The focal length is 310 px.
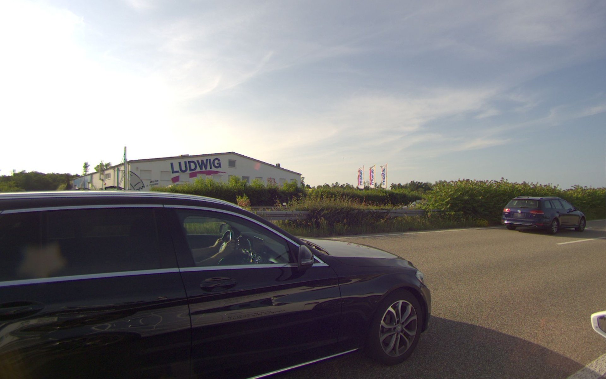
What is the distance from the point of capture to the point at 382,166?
170 feet

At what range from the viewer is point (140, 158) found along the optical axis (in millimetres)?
41893

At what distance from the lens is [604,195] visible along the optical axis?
2551 centimetres

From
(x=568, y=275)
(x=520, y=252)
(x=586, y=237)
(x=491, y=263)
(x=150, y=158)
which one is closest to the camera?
(x=568, y=275)

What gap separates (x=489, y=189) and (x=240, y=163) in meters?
41.1

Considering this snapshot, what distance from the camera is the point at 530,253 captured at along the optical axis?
7.94m

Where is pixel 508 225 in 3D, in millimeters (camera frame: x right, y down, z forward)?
(7821, 1250, 11934)

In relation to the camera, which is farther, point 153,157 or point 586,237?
point 153,157

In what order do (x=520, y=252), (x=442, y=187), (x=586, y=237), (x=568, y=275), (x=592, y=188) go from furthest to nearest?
(x=592, y=188), (x=442, y=187), (x=586, y=237), (x=520, y=252), (x=568, y=275)

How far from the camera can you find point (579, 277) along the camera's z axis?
5777 mm

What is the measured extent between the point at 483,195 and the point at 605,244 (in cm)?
680

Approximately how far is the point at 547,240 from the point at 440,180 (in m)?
6.50

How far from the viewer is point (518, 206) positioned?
11775 millimetres

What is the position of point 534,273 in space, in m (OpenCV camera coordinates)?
(4.39, 1.50, 5.96)

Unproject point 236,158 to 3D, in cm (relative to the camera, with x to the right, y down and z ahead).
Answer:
(-1142, -532, 5191)

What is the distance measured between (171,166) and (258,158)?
15.1 m

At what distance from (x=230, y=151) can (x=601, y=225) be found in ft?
149

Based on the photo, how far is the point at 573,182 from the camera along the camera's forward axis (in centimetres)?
2490

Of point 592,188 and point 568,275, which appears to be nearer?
point 568,275

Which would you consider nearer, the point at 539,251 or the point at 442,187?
the point at 539,251

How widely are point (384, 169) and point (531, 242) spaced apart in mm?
43016

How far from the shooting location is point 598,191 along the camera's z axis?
963 inches

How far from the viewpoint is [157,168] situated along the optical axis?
142ft
